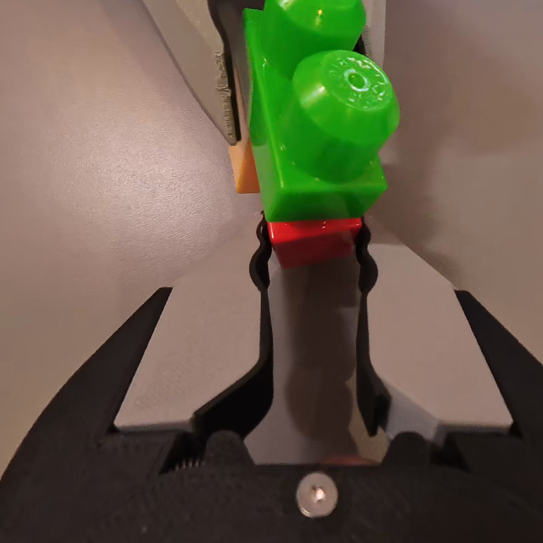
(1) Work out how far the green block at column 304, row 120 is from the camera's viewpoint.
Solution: roughly 7.8 cm
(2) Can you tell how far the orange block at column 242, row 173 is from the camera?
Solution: roughly 13.0 cm
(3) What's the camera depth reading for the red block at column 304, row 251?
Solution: roughly 12.5 cm
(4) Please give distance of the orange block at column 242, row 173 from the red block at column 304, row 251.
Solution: roughly 3.7 cm
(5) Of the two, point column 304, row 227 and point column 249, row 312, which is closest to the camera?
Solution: point column 249, row 312
